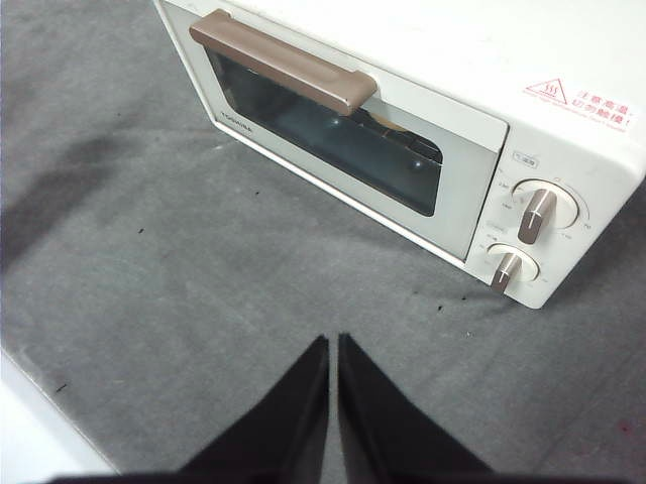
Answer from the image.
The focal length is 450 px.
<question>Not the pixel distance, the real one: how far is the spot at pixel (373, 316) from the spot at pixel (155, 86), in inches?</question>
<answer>Close to 15.7 inches.</answer>
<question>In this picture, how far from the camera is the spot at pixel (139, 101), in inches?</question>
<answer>Approximately 21.8 inches.</answer>
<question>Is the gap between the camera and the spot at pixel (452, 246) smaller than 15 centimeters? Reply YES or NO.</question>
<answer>NO</answer>
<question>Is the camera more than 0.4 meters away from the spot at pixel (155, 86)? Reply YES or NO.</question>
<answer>YES</answer>
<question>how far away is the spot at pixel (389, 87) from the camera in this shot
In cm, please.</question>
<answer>About 26.4 centimeters from the camera.</answer>
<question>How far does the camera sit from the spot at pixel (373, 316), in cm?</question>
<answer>39.4 centimeters from the camera.</answer>
